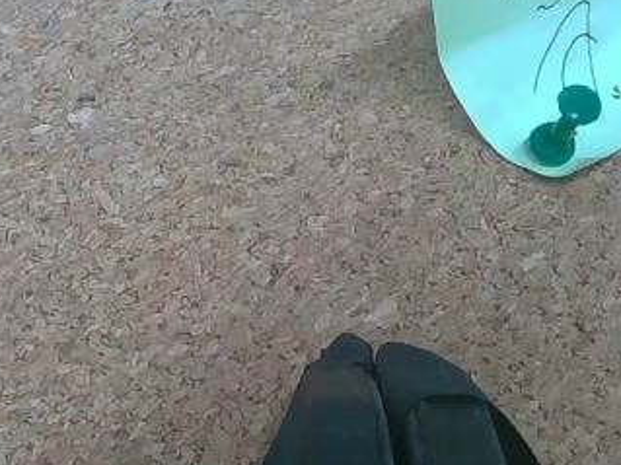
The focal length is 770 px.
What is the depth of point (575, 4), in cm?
13.5
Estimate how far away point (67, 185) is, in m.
0.120
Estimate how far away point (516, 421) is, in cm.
10.2
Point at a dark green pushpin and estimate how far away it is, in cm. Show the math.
Position in the image: (551, 143)
Edges: (539, 162), (591, 89)
Size in the image = √((591 − 539)² + (162 − 89)²) = 90 px
True size ≈ 1.4 cm
Distance = focal length × true size ÷ size in the image = 770 × 1.4 ÷ 90 = 12.0 cm
